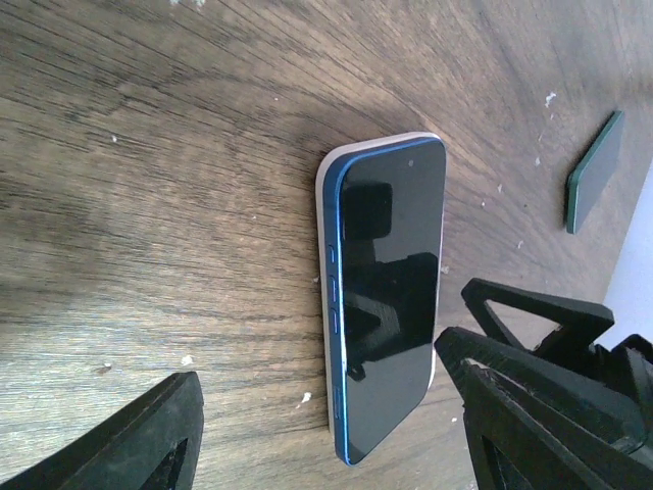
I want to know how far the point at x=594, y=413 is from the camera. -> 15.1 centimeters.
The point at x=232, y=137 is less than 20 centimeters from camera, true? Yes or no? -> Yes.
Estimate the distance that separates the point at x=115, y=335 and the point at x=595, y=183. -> 45.8 centimeters.
